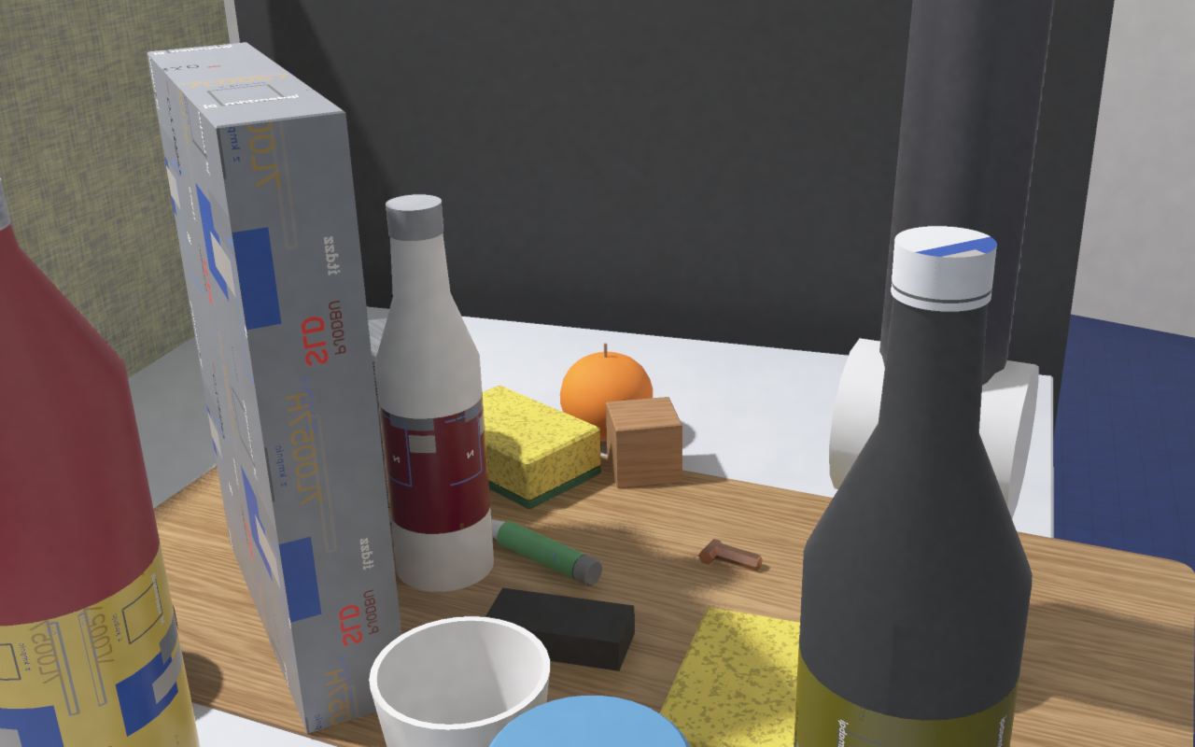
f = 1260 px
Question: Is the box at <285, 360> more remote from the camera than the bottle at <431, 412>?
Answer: no

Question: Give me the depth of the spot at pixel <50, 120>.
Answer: 93.8 cm

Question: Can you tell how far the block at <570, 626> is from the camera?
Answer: 68.4 cm

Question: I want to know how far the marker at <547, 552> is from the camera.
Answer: 76.2 cm

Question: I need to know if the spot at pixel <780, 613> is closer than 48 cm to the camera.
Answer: no

